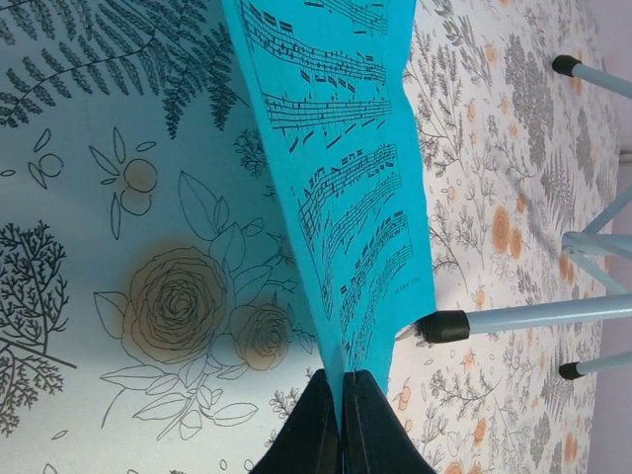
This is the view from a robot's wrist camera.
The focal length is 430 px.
Question: Please identify which of the spot at (434,73) and the spot at (610,353) is nearest the camera.
Answer: The spot at (434,73).

Question: Need depth of the spot at (370,118) from the camera.
Answer: 7 in.

Question: Is it the spot at (38,34) or the spot at (551,83) that's closer to the camera?
Answer: The spot at (38,34).

Question: The spot at (535,268) vs the spot at (363,434): is the first one nearer the camera? (Y/N)
Answer: N.

